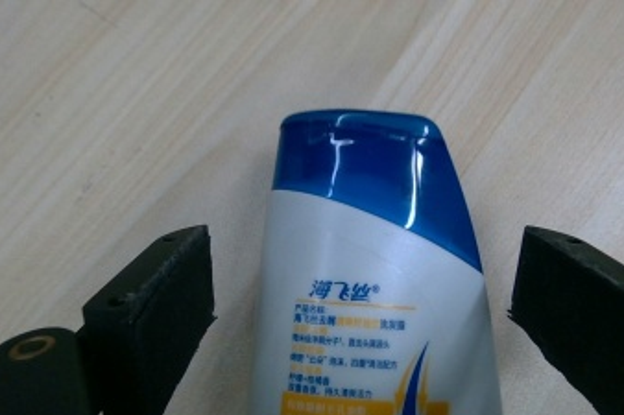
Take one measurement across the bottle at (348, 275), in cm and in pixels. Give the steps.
True size ≈ 5.1 cm
Edges: (263, 275), (482, 275)
Size in the image = 482 - 263 = 219 px
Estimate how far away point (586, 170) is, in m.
0.122
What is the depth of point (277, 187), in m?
0.097
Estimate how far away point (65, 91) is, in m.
0.140
